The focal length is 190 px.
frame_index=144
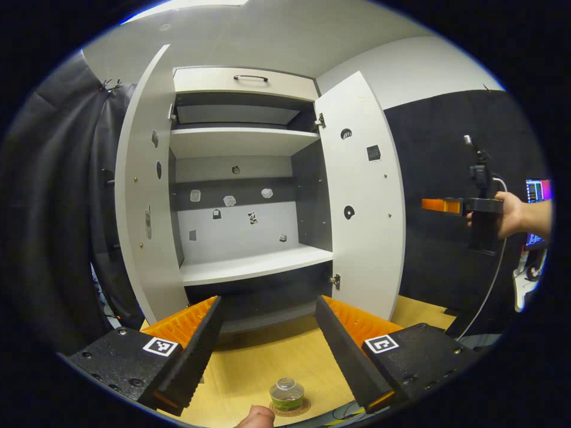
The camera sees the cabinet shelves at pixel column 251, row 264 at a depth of 54 centimetres.
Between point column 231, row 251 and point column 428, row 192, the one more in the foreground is point column 231, row 251.
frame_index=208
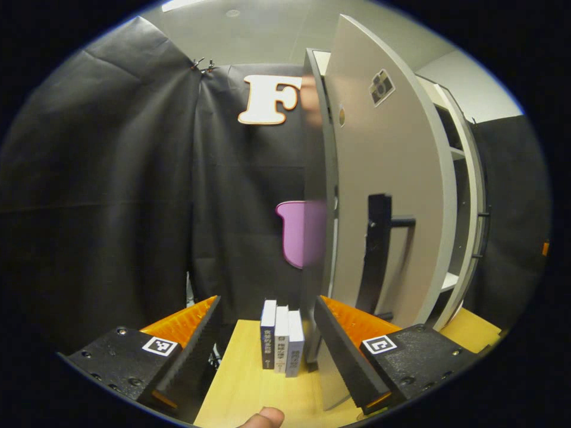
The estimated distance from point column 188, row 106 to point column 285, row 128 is 39 centimetres.
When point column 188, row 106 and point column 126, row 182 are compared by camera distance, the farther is point column 188, row 106.
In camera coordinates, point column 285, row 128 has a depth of 66 centimetres.
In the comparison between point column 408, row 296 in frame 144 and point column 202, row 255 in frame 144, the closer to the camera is point column 202, row 255 in frame 144.
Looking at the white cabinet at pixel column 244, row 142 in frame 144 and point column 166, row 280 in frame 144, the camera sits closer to point column 166, row 280 in frame 144.
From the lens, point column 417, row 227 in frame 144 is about 88 centimetres away.
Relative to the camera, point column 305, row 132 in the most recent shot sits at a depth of 58 centimetres.
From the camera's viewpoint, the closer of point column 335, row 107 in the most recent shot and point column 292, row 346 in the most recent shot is point column 335, row 107 in the most recent shot.
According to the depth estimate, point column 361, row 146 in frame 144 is 42 centimetres from the camera.
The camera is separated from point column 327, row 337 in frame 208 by 10 centimetres.
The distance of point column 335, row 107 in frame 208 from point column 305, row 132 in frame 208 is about 29 centimetres.
